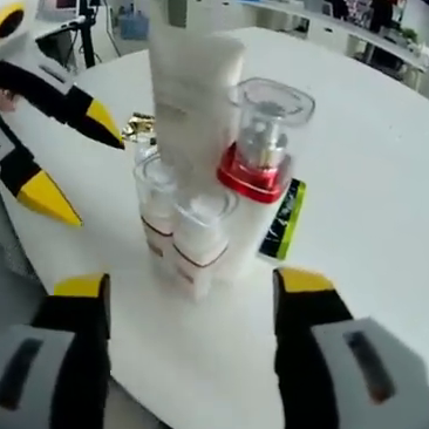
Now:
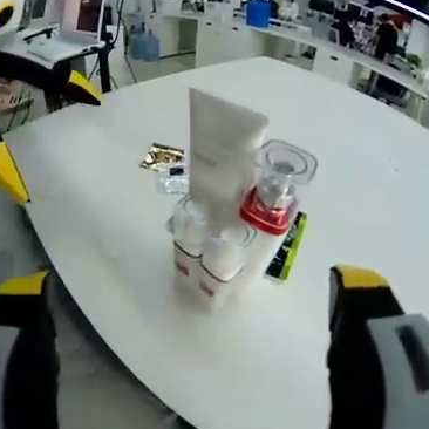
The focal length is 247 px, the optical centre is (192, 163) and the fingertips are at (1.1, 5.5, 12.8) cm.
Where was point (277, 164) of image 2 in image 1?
[261, 104]
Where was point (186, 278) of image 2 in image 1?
[163, 262]
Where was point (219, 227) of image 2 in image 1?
[189, 195]
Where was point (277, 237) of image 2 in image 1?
[268, 206]
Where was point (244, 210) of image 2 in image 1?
[222, 171]
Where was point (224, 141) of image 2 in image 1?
[192, 82]
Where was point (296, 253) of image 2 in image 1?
[295, 227]
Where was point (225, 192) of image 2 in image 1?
[197, 149]
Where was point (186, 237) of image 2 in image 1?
[153, 210]
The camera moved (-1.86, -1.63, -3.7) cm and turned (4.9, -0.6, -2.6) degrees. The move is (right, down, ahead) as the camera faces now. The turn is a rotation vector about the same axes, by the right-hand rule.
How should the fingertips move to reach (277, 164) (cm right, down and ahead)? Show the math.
Same point in image 1: (261, 104)
Lens distortion: small
Without the rotation = (261, 104) rotated by (-4.9, 0.6, 2.6) degrees = (265, 129)
Shift in y = 129 - 164 = -35 px
Pixels from centre = 129 - 163 = -34 px
Depth = (focal length × move down - pixels from centre × move ahead) / shift = (247 × (-1.63) - (-34) × (-3.7)) / (-35) = (-402.61 - 125.8) / (-35) = -528.41 / (-35) = 15.1 cm
Right of the camera ≈ 5.4 cm
Down from the camera ≈ 0.1 cm
From the fingertips = (right, down, depth) - fingertips = (5.4, 0.1, 15.1) - (1.1, 5.5, 12.8) = (4.3, -5.4, 2.3) cm
Between the fingers? no
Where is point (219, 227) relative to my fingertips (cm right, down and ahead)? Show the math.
Same point in image 1: (189, 195)
Lens distortion: small
Without the rotation = (189, 195) rotated by (-4.9, 0.6, 2.6) degrees = (190, 217)
Shift in x = 190 - 219 = -29 px
Pixels from centre = 190 - 192 = -2 px
Depth = (focal length × move right - pixels from centre × move ahead) / shift = (247 × (-1.86) - (-2) × (-3.7)) / (-29) = (-459.42 - 7.4) / (-29) = -466.82 / (-29) = 16.1 cm
Right of the camera ≈ 1.8 cm
Down from the camera ≈ 4.4 cm
From the fingertips = (right, down, depth) - fingertips = (1.8, 4.4, 16.1) - (1.1, 5.5, 12.8) = (0.7, -1.1, 3.3) cm
Between the fingers? no
